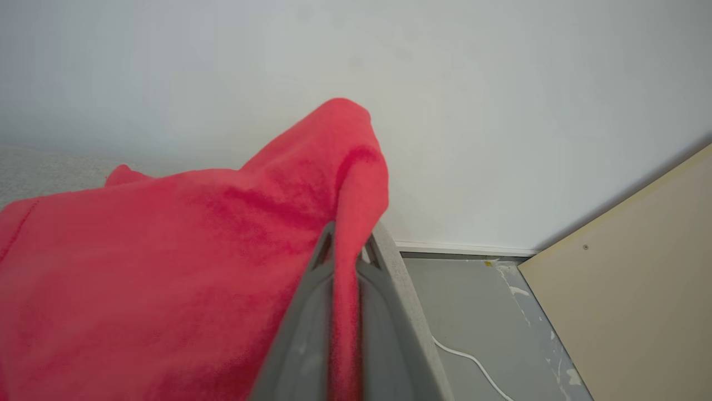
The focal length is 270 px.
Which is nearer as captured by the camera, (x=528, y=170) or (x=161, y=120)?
(x=161, y=120)

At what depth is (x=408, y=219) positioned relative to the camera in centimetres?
51.0

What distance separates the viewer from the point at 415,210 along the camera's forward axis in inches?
19.49

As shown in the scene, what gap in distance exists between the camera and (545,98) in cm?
36.3

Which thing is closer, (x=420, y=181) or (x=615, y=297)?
(x=420, y=181)

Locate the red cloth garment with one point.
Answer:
[166, 278]

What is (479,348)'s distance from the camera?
613mm

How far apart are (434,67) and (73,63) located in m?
0.359

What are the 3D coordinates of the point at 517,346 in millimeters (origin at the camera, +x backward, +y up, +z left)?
(-651, -307, -394)

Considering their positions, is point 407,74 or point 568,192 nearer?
point 407,74

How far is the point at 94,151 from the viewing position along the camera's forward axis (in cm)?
30.2

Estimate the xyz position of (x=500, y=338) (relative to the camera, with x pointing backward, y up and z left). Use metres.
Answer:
(-0.649, -0.286, -0.349)

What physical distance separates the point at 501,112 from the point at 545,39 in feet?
0.301

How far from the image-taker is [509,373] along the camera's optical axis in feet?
1.953

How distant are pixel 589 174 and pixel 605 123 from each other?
0.124m

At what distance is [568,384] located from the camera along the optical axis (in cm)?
62.4

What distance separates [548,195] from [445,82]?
14.57 inches

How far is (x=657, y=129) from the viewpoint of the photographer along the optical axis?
0.449m
